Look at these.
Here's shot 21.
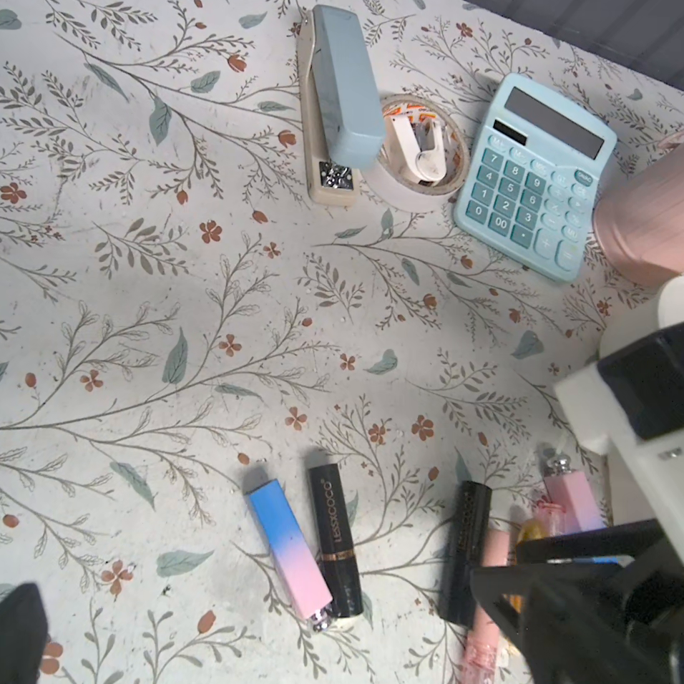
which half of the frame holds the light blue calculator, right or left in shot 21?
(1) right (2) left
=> (1) right
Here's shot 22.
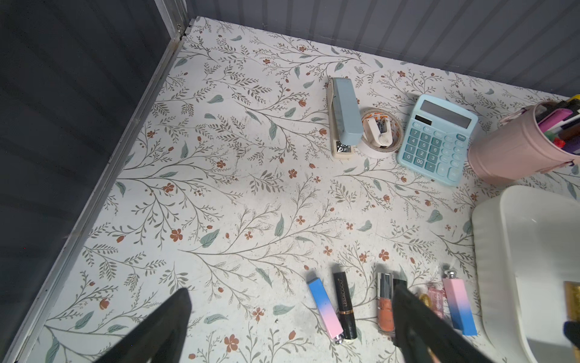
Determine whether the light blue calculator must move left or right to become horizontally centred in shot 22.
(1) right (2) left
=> (2) left
